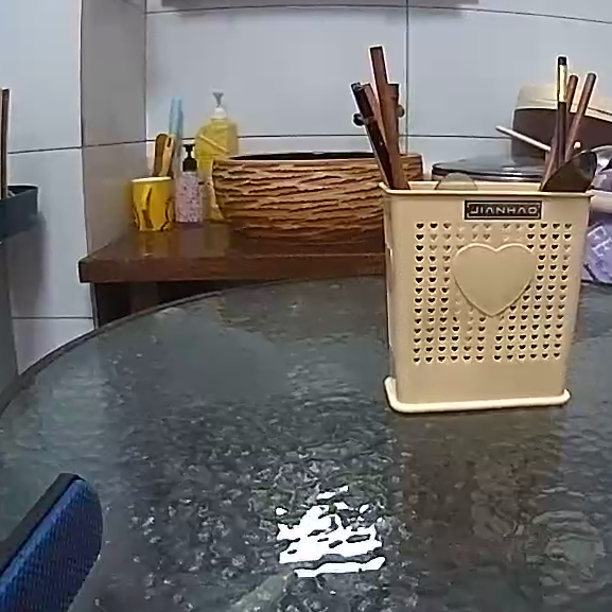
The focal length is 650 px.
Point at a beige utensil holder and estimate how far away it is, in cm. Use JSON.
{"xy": [485, 265], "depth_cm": 42.7}
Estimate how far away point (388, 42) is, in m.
1.386
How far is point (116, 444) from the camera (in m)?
0.395
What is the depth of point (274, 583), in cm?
27.0
